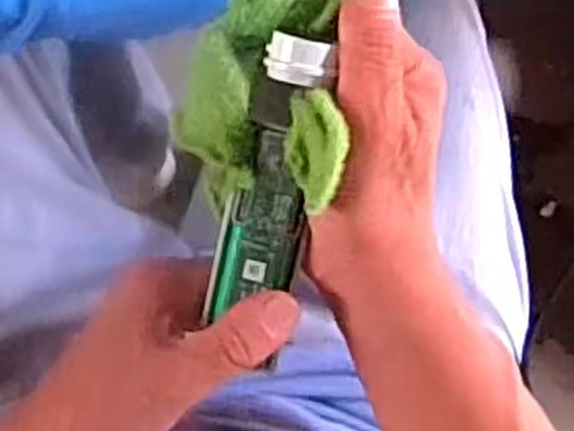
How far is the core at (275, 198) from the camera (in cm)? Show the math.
Endpoints: (278, 30), (216, 321)
Physical size ≈ 11.7 cm
Size in pixels = √((278 − 216)² + (321 − 30)²) = 298 px
Focal length ≈ 930 px
Distance = focal length × physical size / size in pixels = 930 × 11.7 / 298 = 36.5 cm
